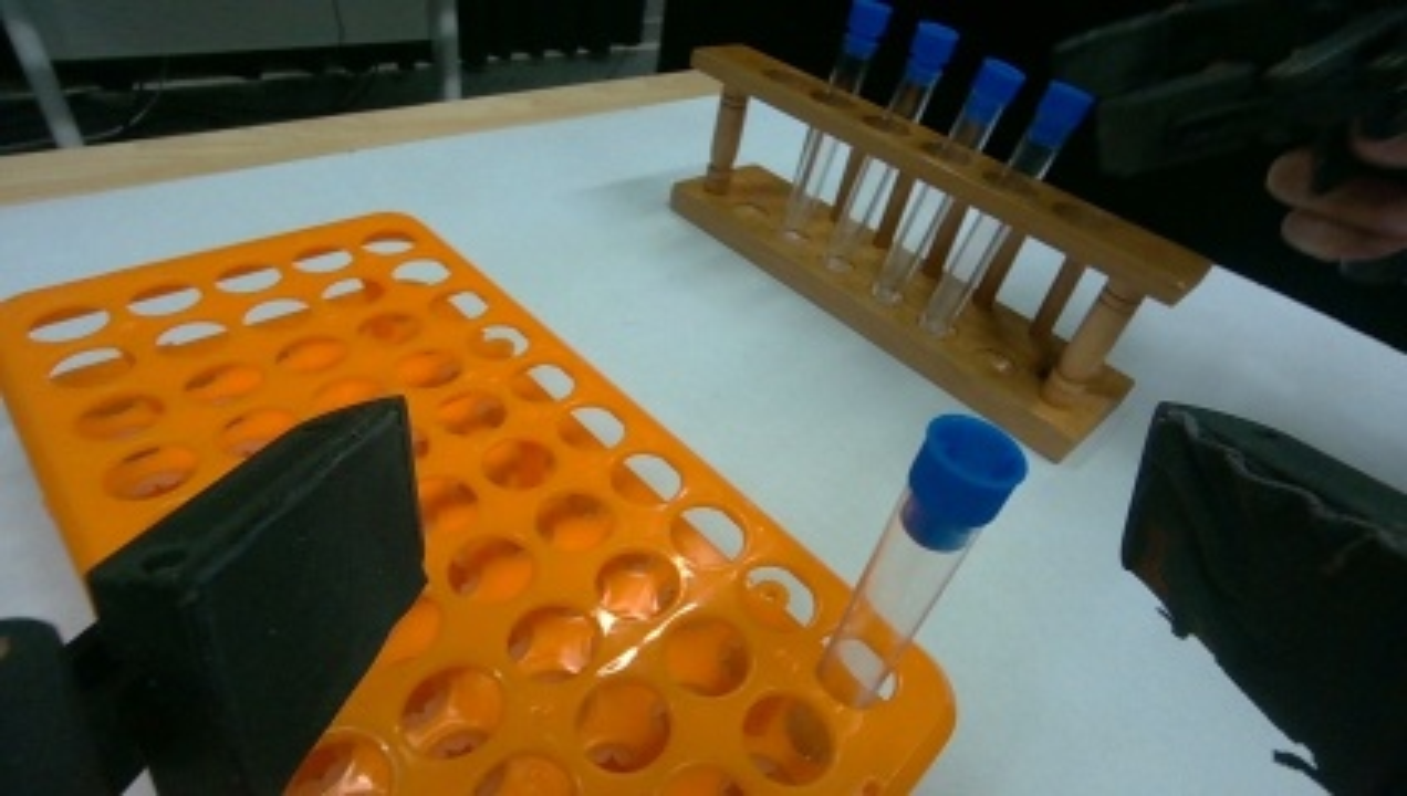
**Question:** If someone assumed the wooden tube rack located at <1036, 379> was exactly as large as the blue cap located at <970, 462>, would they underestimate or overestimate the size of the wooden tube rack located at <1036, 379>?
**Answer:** Underestimate

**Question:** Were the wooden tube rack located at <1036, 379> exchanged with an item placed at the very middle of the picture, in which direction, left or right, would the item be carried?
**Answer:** Right

